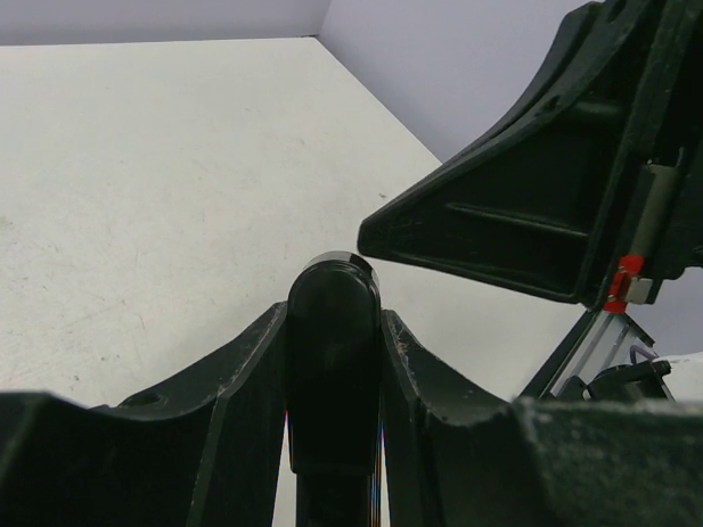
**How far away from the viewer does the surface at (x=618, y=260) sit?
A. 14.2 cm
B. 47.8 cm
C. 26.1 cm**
A

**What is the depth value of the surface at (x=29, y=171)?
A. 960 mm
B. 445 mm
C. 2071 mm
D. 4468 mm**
B

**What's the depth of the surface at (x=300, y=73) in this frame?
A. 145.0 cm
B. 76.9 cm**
B

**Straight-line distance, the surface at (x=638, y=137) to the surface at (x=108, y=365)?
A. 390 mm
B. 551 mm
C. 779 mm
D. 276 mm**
A

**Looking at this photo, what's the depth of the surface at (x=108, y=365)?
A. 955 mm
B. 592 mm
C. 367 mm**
C

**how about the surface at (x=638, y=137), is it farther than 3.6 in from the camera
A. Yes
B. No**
A

